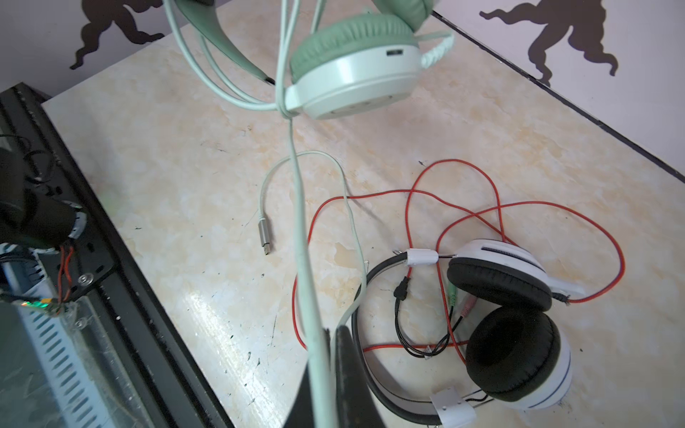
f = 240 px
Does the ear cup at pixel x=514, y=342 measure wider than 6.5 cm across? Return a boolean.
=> true
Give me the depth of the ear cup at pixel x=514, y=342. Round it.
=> 24 cm
